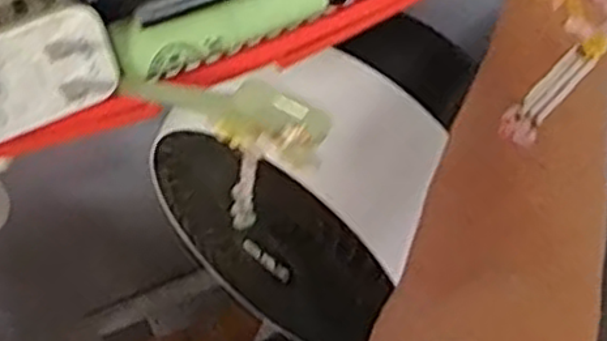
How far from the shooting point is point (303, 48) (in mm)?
277

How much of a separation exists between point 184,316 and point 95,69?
1180 mm

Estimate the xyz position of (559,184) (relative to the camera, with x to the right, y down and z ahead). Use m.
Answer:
(0.105, 0.005, 0.353)

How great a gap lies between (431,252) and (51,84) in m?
0.20

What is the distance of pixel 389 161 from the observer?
0.48 m

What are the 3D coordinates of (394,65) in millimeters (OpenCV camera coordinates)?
(60, -69, 549)

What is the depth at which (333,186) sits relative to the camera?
19.19 inches

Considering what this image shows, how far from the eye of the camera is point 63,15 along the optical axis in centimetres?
23.2

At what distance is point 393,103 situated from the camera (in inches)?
18.94

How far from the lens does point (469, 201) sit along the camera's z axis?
1.217ft

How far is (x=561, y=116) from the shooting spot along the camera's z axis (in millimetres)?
384

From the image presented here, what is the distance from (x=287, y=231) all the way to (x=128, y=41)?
1.291 ft

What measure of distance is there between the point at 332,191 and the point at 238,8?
0.23 metres

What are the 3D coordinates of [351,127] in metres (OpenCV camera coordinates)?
(0.028, -0.025, 0.487)

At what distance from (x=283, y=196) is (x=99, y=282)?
61.4 cm

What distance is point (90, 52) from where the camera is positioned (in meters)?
0.24

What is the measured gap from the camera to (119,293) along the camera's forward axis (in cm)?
117.8
